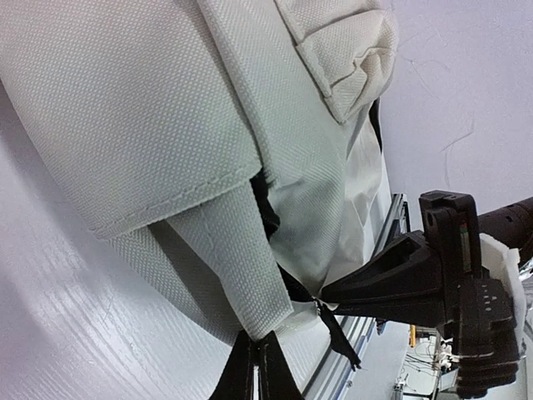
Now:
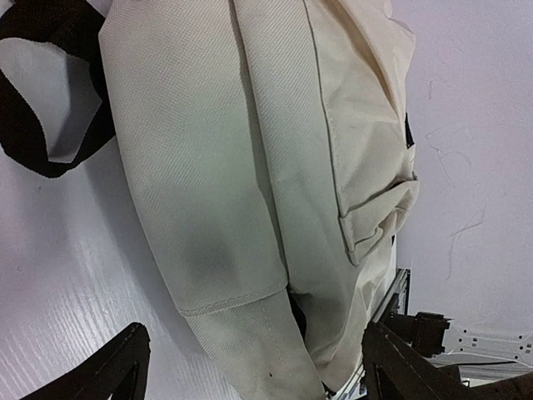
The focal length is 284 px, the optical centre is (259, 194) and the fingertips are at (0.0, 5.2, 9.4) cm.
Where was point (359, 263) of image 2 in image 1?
[345, 120]
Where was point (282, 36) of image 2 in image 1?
out of view
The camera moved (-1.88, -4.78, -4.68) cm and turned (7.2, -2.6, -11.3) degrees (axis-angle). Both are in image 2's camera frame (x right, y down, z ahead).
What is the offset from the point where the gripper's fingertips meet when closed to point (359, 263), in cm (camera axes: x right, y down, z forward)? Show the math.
Match in image 1: (345, 120)
Lens distortion: too large to triangulate
Depth by eye ≈ 15.0 cm
Right of the camera ≈ 5.6 cm
Down from the camera ≈ 3.9 cm
Offset = (right, down, depth) - fingertips = (5.6, 3.9, 15.0) - (0.0, 5.2, 9.4) = (5.6, -1.3, 5.6) cm
If I closed now, would that point be between the fingertips? no
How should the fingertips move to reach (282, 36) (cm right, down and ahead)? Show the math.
Match in image 1: out of view, so can't triangulate
Depth by eye ≈ 10.1 cm
Right of the camera ≈ 0.9 cm
Down from the camera ≈ -6.3 cm
Offset = (right, down, depth) - fingertips = (0.9, -6.3, 10.1) - (0.0, 5.2, 9.4) = (0.9, -11.5, 0.7) cm
If I closed now, would that point be between the fingertips? no
